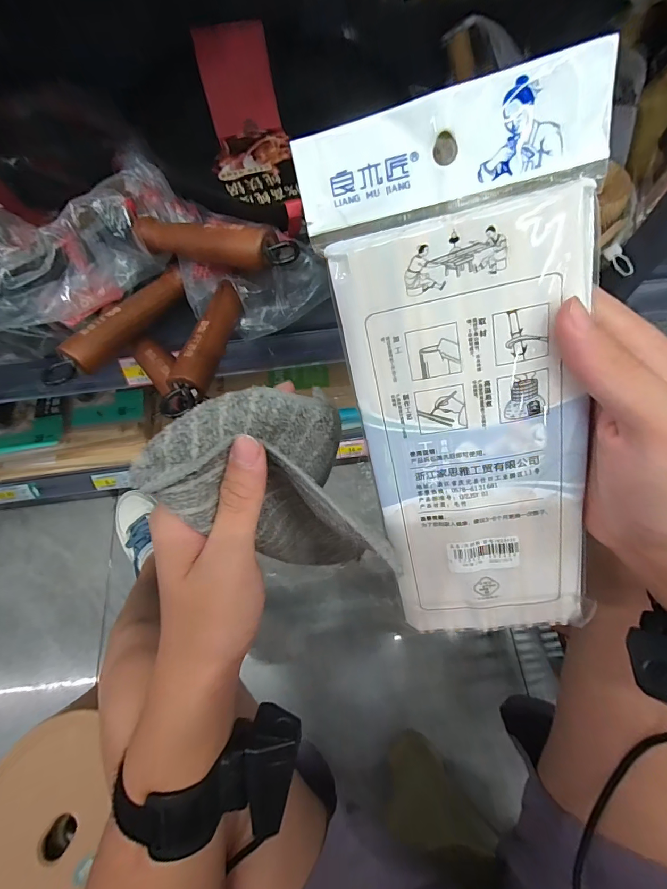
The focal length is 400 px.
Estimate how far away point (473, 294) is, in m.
0.195
